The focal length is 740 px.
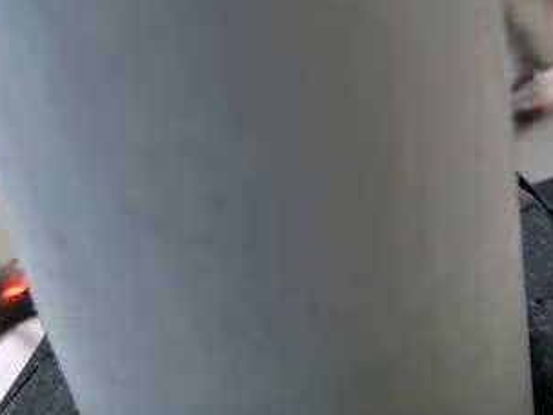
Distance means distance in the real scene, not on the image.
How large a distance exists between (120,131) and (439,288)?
0.084 feet

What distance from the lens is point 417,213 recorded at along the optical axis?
0.05 m

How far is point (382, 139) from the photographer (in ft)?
0.17

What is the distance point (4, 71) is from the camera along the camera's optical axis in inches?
1.89

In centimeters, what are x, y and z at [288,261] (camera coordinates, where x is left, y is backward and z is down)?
(-0.1, -5.2, 0.4)

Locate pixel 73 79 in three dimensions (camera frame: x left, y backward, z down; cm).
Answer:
(1.3, -4.6, -0.8)

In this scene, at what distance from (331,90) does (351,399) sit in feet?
0.07

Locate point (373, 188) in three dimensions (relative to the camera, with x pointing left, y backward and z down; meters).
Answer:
(-0.007, -0.052, -0.001)

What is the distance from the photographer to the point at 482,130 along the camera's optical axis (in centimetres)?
5.6

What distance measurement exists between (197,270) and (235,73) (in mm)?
14

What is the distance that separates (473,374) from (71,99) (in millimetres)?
35

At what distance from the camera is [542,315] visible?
66 mm

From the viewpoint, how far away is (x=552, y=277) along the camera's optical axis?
0.07 metres

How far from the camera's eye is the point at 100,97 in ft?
0.15

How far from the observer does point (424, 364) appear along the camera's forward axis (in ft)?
0.18

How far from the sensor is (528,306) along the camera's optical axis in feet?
0.22
